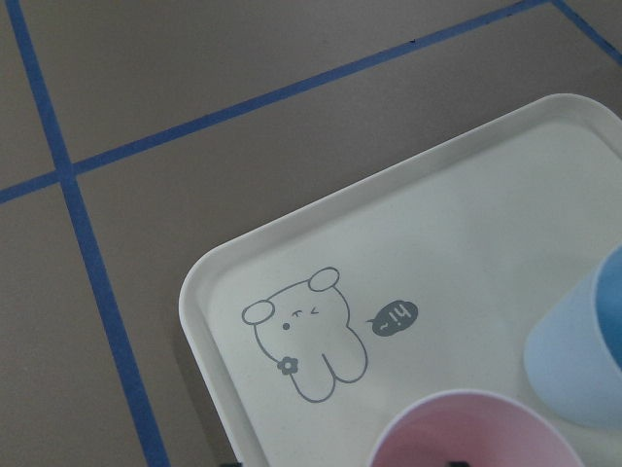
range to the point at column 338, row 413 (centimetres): 22.7
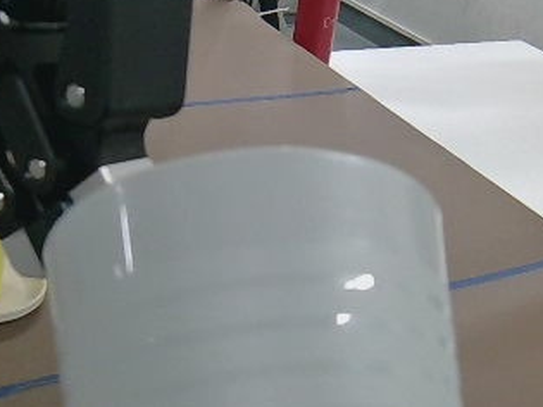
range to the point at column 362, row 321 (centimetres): 13.3
